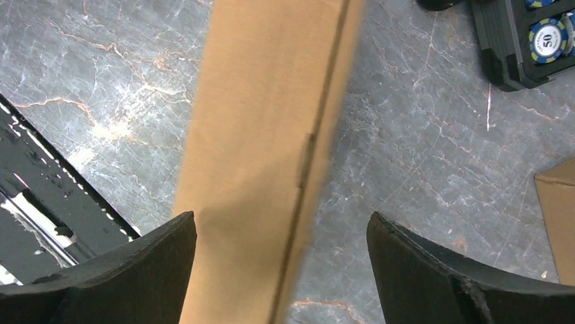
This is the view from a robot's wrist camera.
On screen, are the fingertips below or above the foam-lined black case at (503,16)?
The fingertips appear below the foam-lined black case at (503,16) in the picture.
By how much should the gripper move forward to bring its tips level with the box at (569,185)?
About 12.9 cm, forward only.
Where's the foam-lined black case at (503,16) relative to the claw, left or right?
Confirmed: right.
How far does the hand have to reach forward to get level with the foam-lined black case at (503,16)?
22.3 cm ahead.
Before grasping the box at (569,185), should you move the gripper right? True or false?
true
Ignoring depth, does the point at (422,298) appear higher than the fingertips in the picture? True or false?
False.
